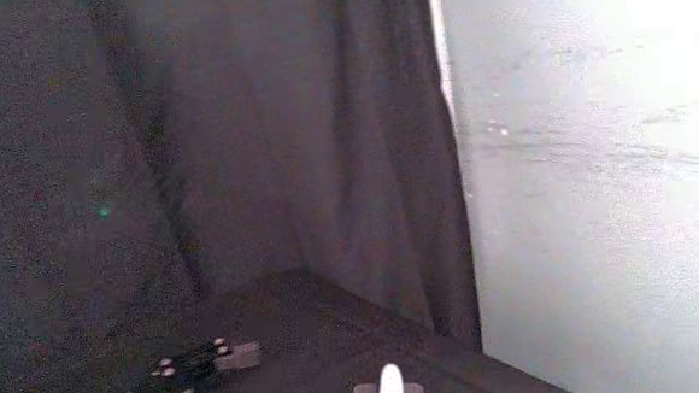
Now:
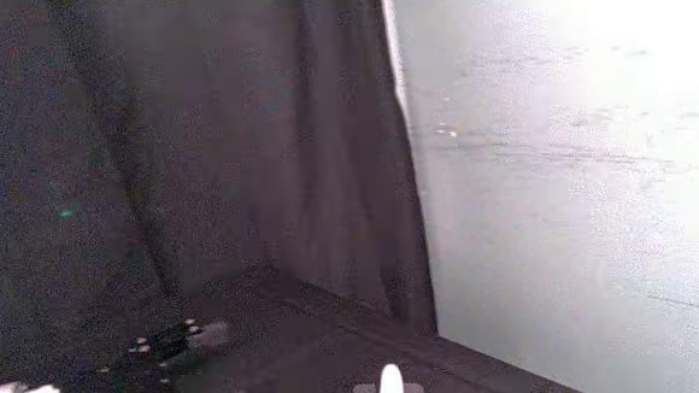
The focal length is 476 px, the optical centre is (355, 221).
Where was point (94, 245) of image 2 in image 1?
[129, 247]
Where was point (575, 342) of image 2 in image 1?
[639, 364]
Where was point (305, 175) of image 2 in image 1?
[344, 176]
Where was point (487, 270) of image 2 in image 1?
[539, 280]
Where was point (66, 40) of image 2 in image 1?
[102, 38]
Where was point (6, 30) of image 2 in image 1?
[43, 29]
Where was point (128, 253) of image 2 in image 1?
[162, 256]
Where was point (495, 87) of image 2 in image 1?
[552, 81]
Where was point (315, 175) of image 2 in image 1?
[354, 176]
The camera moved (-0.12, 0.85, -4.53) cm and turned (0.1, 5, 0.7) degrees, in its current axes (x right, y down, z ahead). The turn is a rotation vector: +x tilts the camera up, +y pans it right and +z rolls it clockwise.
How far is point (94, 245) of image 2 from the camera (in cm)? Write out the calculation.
Match in image 1: (129, 247)
Lens distortion: small
Without the rotation = (129, 247) rotated by (-0.1, -5, -0.7) degrees = (76, 252)
Disparity in x = 76 − 94 = -18 px
Pixels from centre = 76 − 355 = -279 px
Depth = (focal length × move right − pixels from centre × move ahead) / disparity = (476 × (-0.12) − (-279) × (-4.53)) / (-18) = (-57.12 − 1263.87) / (-18) = -1320.99 / (-18) = 73.4 cm
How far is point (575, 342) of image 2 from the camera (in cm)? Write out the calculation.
Match in image 1: (639, 364)
Lens distortion: small
Without the rotation = (639, 364) rotated by (-0.1, -5, -0.7) degrees = (587, 355)
Disparity in y = 355 − 342 = 13 px
Pixels from centre = 355 − 221 = 134 px
Depth = (focal length × move down − pixels from centre × move ahead) / disparity = (476 × 0.85 − 134 × (-4.53)) / 13 = (404.6 − (-607.02)) / 13 = 1011.62 / 13 = 77.8 cm
